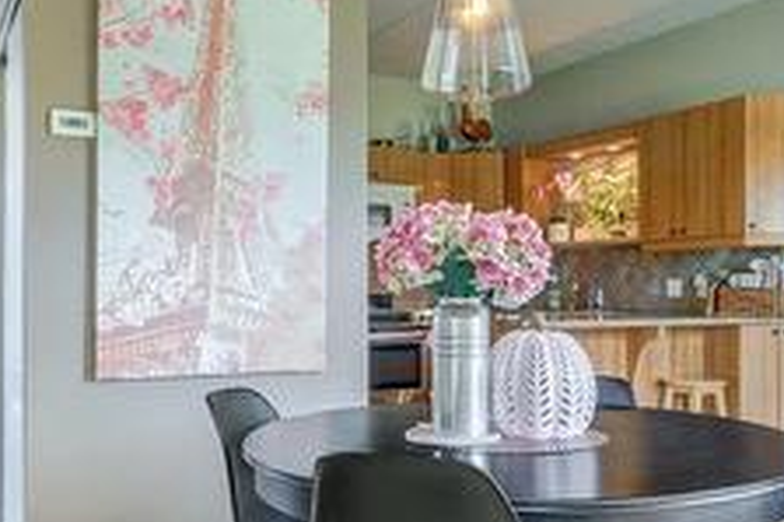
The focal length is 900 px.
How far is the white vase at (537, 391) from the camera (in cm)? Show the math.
Opposite edges: (544, 327), (544, 442)
True span ≈ 26.1 cm
Apparent span = 442 - 327 = 115 px
Distance from the camera = focal length * true span / apparent span = 900 * 26.1 / 115 = 204.3 cm
